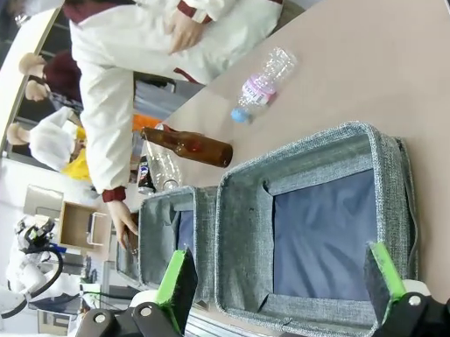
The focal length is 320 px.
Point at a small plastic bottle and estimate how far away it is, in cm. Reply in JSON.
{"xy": [259, 89], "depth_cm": 56.2}
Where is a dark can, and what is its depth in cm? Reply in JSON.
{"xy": [144, 175], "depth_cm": 100.8}
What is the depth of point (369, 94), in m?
0.42
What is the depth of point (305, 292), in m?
0.42
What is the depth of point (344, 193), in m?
0.41
